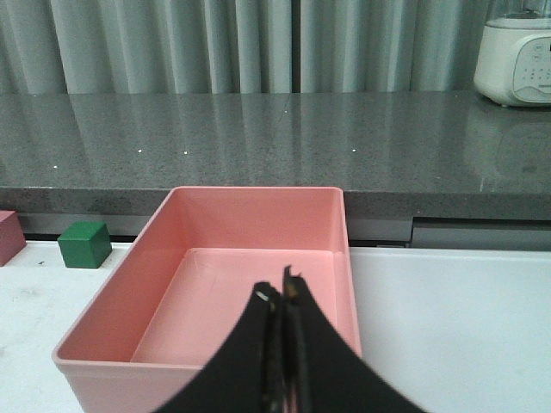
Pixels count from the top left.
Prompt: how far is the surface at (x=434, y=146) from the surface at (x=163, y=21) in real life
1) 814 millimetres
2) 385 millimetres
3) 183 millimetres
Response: 1

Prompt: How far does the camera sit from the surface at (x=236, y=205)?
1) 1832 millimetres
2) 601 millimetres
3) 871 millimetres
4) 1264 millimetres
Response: 2

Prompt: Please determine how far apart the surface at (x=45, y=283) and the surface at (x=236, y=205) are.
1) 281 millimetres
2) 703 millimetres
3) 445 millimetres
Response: 1

